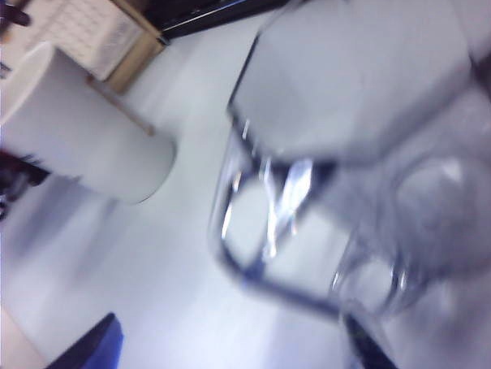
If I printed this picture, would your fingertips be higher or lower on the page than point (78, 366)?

higher

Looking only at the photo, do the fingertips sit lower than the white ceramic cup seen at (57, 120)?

yes

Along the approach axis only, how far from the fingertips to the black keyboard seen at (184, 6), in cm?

roughly 39.8 centimetres

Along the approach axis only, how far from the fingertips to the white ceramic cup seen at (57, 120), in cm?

roughly 16.3 centimetres

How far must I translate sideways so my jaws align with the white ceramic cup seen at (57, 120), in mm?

left by 132 millimetres

